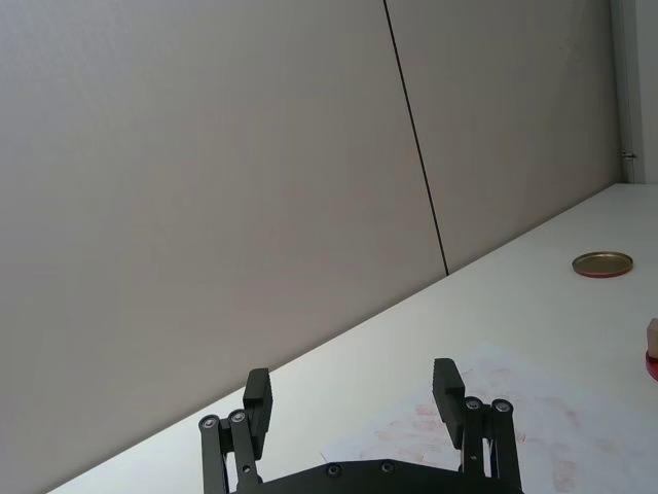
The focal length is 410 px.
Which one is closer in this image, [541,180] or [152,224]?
[152,224]

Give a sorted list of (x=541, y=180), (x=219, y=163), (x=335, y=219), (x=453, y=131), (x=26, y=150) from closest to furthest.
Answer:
(x=26, y=150)
(x=219, y=163)
(x=335, y=219)
(x=453, y=131)
(x=541, y=180)

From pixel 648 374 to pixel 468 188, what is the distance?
388mm

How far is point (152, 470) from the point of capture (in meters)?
0.35

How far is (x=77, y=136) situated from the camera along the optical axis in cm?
39.2

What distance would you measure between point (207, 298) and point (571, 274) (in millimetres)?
422

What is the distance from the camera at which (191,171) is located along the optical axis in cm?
44.6

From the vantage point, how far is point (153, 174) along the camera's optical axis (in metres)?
0.43

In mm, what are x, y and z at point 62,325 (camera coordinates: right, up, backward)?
(-272, -79, -410)

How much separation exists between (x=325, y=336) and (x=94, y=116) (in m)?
0.38

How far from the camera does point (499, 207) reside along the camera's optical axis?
0.68m

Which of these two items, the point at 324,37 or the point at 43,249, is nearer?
the point at 43,249

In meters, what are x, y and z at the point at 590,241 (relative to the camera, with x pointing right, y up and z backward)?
(0.337, 0.010, -0.515)

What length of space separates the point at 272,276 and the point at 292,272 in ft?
0.09

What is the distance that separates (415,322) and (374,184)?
0.21 meters

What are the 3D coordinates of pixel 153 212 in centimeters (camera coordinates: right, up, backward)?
(-18.8, 3.9, -43.5)

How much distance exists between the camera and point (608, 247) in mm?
493

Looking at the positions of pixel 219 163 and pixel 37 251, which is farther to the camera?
pixel 219 163

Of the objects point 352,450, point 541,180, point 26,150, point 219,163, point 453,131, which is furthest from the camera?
point 541,180

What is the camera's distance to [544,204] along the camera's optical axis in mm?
724

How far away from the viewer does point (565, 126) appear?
28.22 inches

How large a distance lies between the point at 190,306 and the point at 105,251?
109mm

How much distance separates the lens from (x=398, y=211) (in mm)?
593
